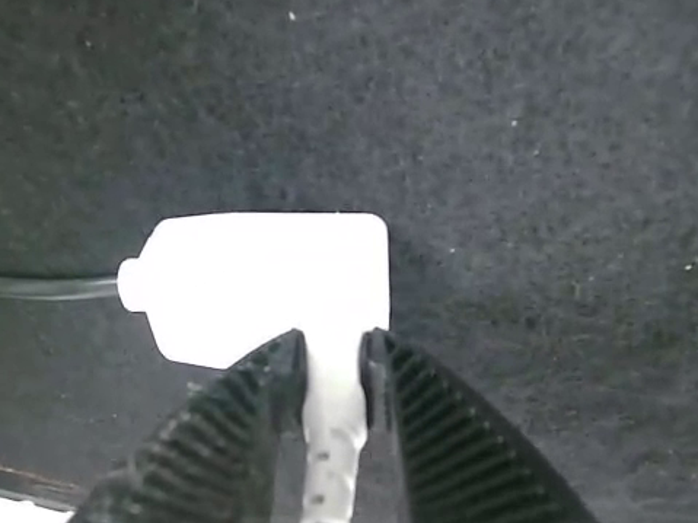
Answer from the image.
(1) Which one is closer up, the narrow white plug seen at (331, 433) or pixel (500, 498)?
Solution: pixel (500, 498)
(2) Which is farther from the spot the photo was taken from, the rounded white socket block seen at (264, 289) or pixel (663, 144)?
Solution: the rounded white socket block seen at (264, 289)
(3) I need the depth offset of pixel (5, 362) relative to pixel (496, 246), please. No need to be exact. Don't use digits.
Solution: five centimetres
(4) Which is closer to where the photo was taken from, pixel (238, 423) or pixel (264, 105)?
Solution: pixel (238, 423)
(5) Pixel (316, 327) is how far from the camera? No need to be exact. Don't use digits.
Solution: thirteen centimetres
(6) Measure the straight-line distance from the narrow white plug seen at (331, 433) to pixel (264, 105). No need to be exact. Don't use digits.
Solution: six centimetres
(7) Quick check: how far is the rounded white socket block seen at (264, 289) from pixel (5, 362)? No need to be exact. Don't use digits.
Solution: nine centimetres
